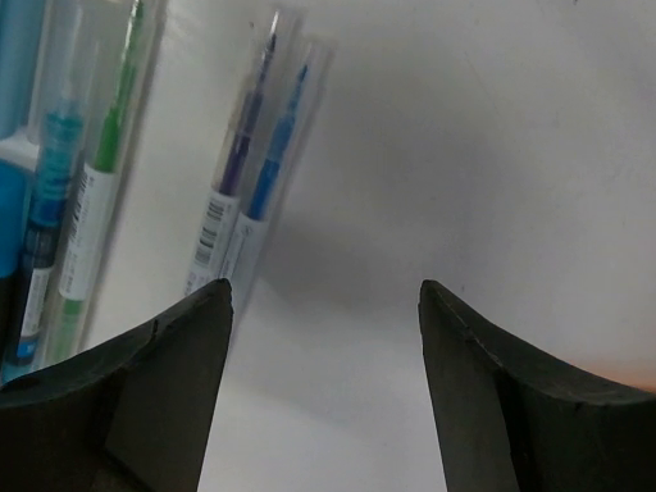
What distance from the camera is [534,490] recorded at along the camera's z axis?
6.3 centimetres

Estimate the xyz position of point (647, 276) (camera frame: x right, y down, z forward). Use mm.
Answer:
(116, 11, 178)

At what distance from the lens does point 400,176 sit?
0.152 metres

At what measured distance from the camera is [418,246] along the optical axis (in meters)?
0.167

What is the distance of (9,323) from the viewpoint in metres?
0.167

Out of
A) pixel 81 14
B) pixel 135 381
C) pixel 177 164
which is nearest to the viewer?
pixel 135 381

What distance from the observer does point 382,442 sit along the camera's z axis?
224 mm

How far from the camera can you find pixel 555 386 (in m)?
0.070

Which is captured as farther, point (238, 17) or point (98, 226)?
point (98, 226)

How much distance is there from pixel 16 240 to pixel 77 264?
0.060 feet

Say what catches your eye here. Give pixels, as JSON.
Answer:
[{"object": "clear-capped pens", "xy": [247, 168]}]

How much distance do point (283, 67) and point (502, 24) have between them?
0.059m

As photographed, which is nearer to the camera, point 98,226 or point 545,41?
point 545,41

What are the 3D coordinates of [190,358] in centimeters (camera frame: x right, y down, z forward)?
(-3.0, 2.4, 11.1)

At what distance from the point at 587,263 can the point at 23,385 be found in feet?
0.552

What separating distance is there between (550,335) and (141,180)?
15.7 centimetres

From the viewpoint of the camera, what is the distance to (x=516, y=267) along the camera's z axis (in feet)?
0.568

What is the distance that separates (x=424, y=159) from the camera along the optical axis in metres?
0.150
